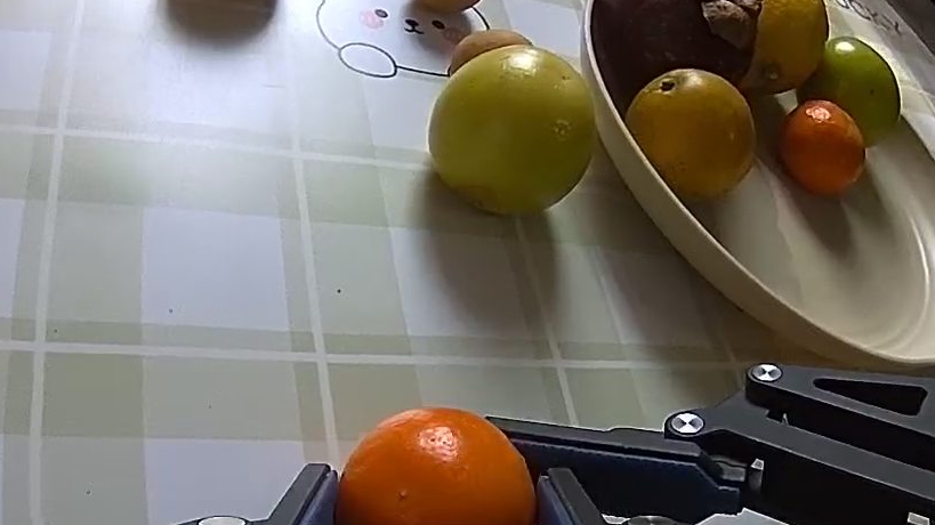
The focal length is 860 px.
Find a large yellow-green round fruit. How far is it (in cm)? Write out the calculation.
Position in the image: (510, 131)
Endpoints: (473, 203), (551, 53)
Span in pixels = sqrt((551 - 473)^2 + (203 - 53)^2) = 169 px
True span ≈ 4.7 cm
Depth = focal length * true span / span in pixels = 860 * 4.7 / 169 = 23.9 cm
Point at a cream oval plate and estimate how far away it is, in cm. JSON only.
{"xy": [896, 268], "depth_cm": 30.8}
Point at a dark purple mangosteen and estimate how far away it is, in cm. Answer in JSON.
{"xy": [662, 29], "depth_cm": 27.0}
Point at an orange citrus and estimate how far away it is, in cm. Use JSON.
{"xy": [691, 131], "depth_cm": 25.1}
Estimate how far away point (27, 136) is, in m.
0.200
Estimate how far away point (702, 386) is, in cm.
24.0
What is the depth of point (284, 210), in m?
0.219
